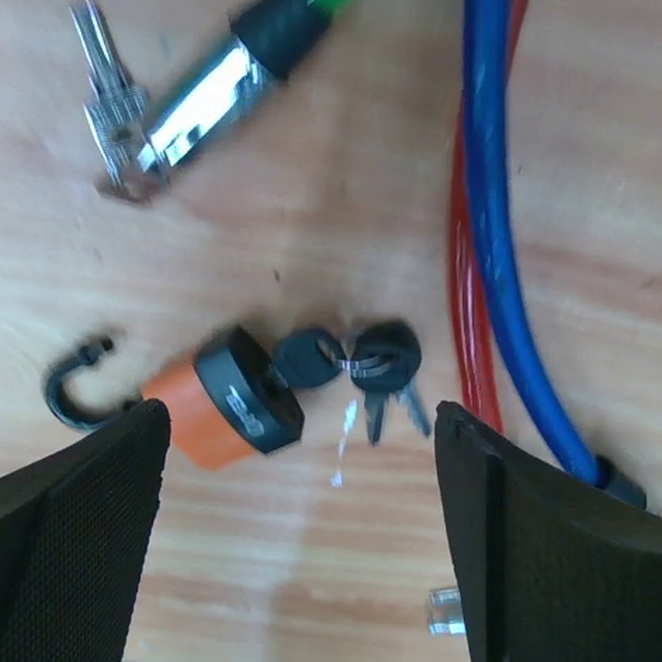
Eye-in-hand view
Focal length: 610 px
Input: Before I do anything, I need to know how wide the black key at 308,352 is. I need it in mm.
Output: 24 mm
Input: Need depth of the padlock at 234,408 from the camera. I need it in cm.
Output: 20.5 cm
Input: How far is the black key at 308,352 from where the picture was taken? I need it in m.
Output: 0.203 m
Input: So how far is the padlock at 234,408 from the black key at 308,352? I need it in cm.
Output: 3.2 cm
